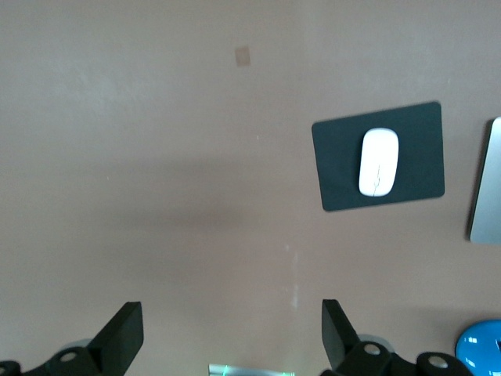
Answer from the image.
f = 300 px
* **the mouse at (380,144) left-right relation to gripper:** Right.
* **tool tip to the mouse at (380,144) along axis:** 34 centimeters.
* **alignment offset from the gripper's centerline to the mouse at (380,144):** Right by 22 centimeters and up by 11 centimeters.
